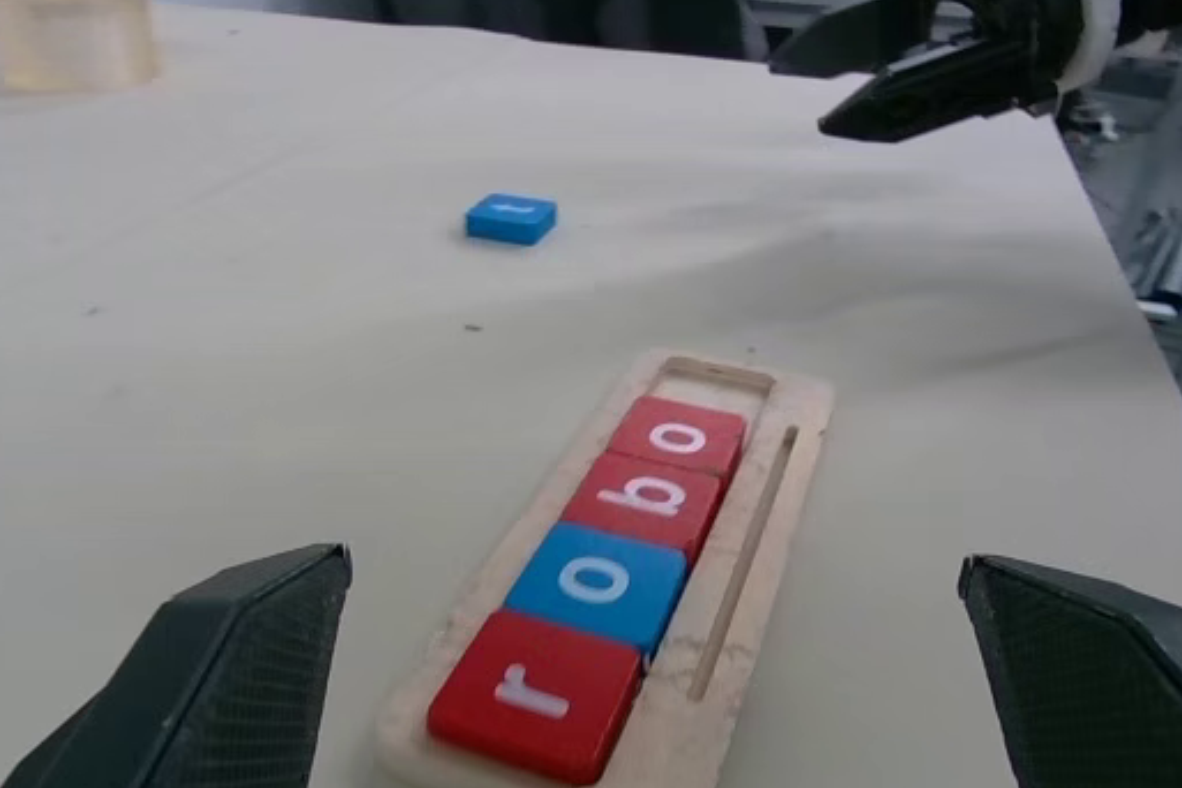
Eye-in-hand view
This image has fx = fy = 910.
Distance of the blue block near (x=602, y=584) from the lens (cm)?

17.3 cm

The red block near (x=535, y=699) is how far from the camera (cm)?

14.9 cm

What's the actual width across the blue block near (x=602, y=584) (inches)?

1.2 in

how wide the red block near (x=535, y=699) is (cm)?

3.0 cm

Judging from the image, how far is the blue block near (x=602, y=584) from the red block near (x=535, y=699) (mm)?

32 mm

